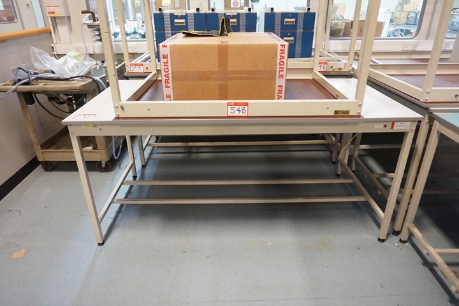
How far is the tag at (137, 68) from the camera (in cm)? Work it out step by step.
Opposite edges: (130, 67), (143, 67)
Physical span ≈ 11.0 cm
Apparent span = 143 - 130 = 13 px
Focal length ≈ 310 px
Depth = focal length · physical span / apparent span = 310 · 11.0 / 13 = 262.3 cm
